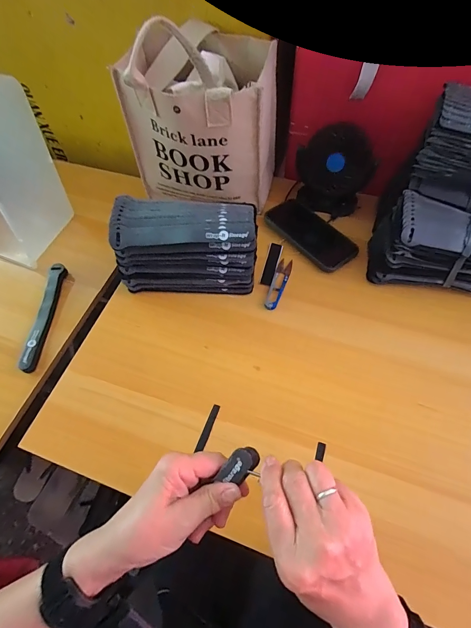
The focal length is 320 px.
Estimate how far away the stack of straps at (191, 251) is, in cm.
48.9
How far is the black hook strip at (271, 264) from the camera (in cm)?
53.2
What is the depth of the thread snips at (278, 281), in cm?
50.8
